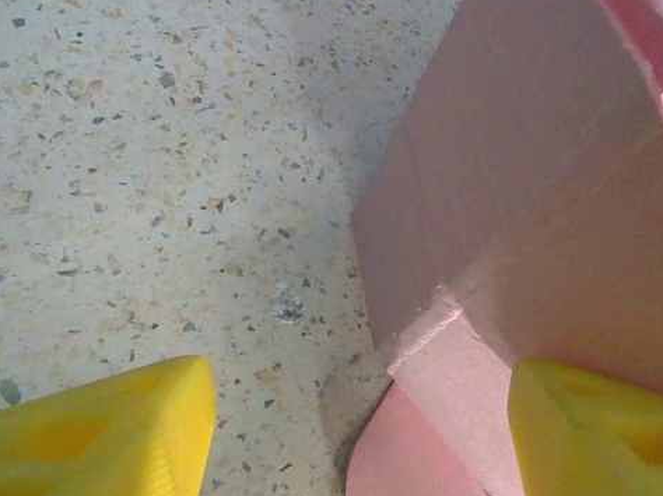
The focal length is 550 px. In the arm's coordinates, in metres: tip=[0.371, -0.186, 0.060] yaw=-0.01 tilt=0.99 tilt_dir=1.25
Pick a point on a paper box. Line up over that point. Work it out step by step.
Paper box: at (547, 211)
Spot straight below the gripper: (276, 404)
Gap right in the image: about 0.014 m
Gap up in the image: about 0.022 m
Image right, in the arm's axes = (cos(yaw), sin(yaw)) = (cos(-0.01), sin(-0.01)) = (1.000, -0.010)
Image up, in the arm's axes = (-sin(yaw), cos(yaw)) = (0.010, 1.000)
Move = gap right * image right + gap up * image up = 0.014 * (1.000, -0.010) + 0.022 * (0.010, 1.000) = (0.014, 0.022) m
Target = tip + move = (0.371, -0.186) + (0.014, 0.022) = (0.385, -0.164) m
Length of the move = sqrt(0.014^2 + 0.022^2) = 0.026 m
Lined up to begin with (within 0.02 m)? 0.026 >= 0.02, so no
